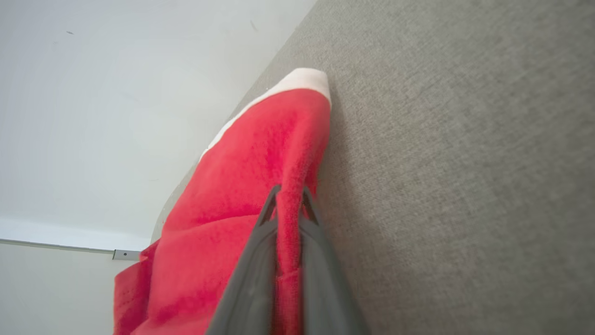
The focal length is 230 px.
[request] What distance is the spot at <459, 171> from the camera at in cm?
[reply] 5.9 cm
[request] Need depth of the spot at <438, 72> from the camera. (in cm)
[reply] 7.1 cm
[request] distance from camera to the spot at <381, 271> in cm?
[reply] 6.6 cm
[request] Say the depth of the spot at <382, 285>. (in cm)
[reply] 6.5 cm
[request] How far away does the spot at <485, 61> sit from the point where this was shot in cm?
[reply] 6.3 cm
[request] How far from the camera would you say the spot at <371, 290> is in cm?
[reply] 6.7 cm
